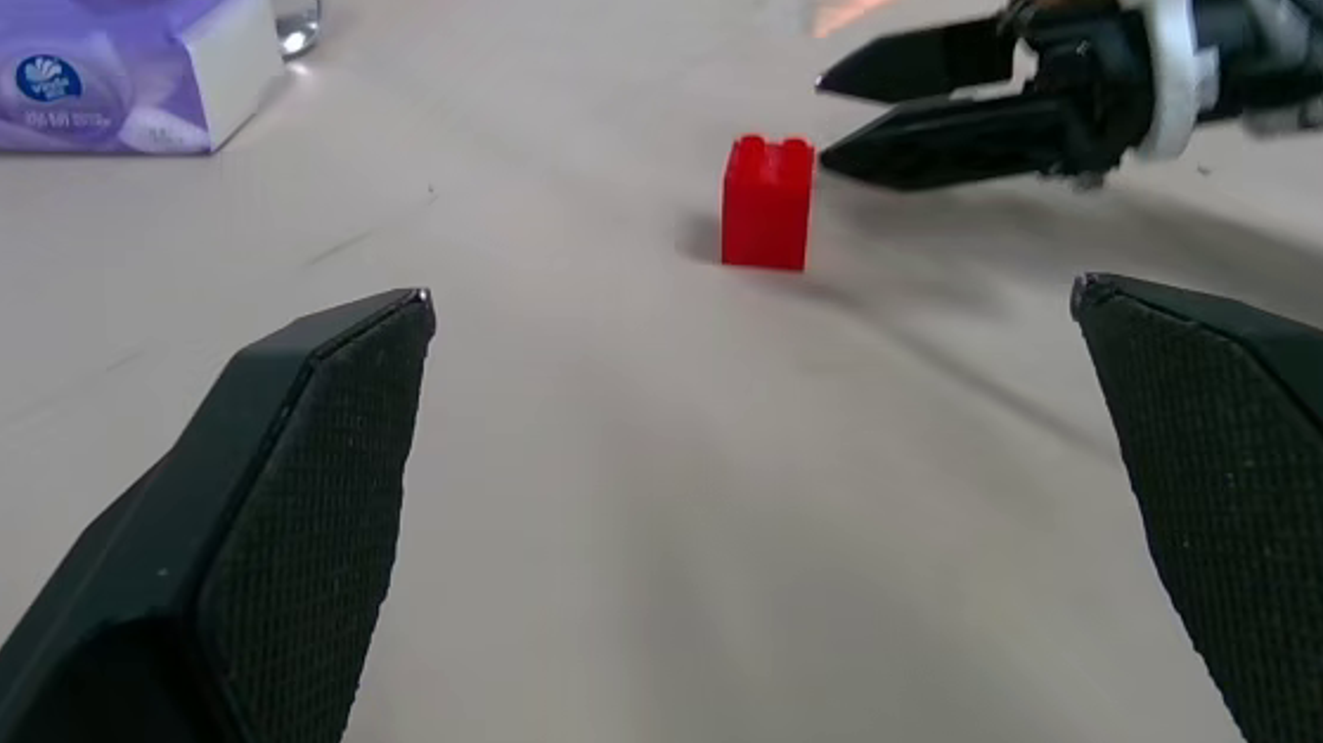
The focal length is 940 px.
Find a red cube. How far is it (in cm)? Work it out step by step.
Position in the image: (765, 202)
Edges: (758, 269), (772, 140)
Size in the image = √((772 - 758)² + (269 - 140)²) = 130 px
Physical size ≈ 4.6 cm
Distance = focal length × physical size / size in the image = 940 × 4.6 / 130 = 33.3 cm
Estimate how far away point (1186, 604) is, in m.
0.08
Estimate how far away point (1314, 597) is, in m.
0.07
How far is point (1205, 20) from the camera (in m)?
0.29
